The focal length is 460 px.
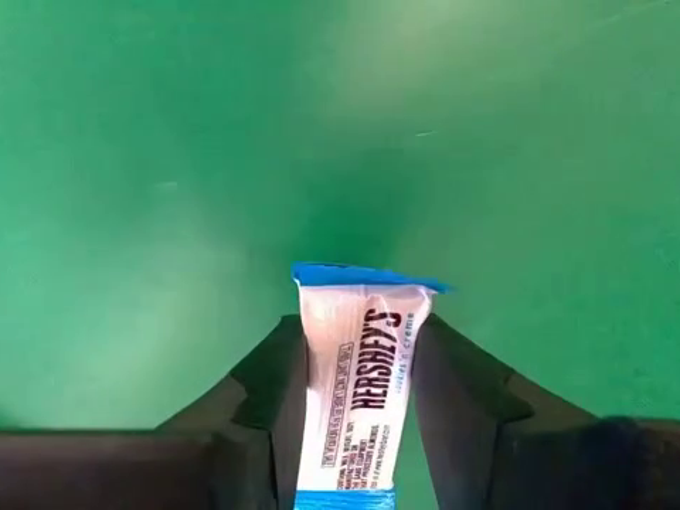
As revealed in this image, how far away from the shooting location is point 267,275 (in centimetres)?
12.5

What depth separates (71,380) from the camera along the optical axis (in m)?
0.130

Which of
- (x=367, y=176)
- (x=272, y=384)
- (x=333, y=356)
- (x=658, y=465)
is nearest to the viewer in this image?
(x=658, y=465)

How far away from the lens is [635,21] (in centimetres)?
11.0

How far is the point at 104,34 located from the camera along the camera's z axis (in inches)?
3.79

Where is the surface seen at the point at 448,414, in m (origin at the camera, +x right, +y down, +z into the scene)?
(0.018, 0.027, 0.077)

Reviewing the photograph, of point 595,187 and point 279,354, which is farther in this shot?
point 595,187

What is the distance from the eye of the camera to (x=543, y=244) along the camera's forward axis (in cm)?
13.2

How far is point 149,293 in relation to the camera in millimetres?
123

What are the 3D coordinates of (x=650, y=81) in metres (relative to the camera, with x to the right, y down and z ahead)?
(0.076, -0.043, 0.117)

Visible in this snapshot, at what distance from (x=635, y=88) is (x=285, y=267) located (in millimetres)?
99

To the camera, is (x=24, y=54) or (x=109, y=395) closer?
(x=24, y=54)

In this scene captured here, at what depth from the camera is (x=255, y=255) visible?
0.122 metres

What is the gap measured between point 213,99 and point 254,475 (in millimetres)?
84

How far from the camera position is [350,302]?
9.2cm

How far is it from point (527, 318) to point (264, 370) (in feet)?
0.315

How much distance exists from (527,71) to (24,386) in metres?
0.161
